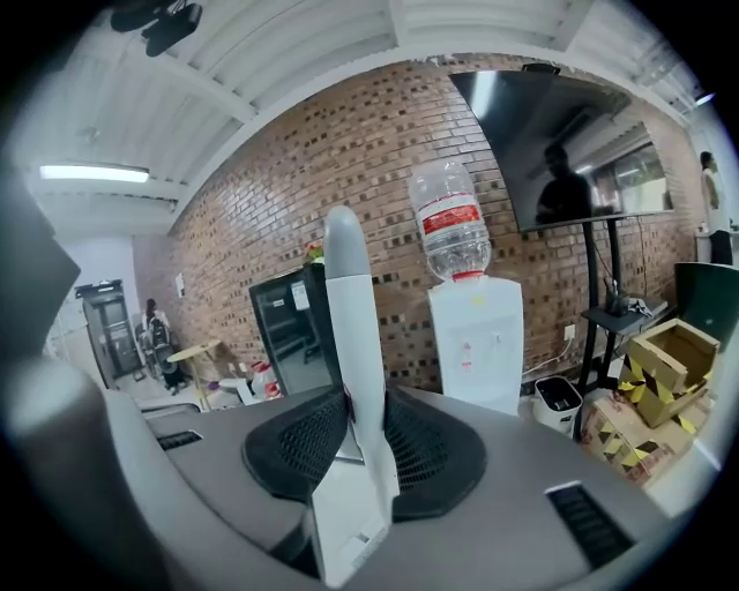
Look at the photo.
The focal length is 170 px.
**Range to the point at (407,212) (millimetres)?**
940 millimetres.

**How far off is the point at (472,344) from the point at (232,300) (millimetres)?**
1926 millimetres.

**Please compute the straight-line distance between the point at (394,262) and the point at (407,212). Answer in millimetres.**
302 millimetres.

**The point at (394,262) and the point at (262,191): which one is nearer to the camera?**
The point at (394,262).

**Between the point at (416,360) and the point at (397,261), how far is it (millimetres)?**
655 millimetres.

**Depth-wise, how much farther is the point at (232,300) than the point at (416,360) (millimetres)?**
385 millimetres.

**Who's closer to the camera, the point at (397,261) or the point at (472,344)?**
The point at (472,344).

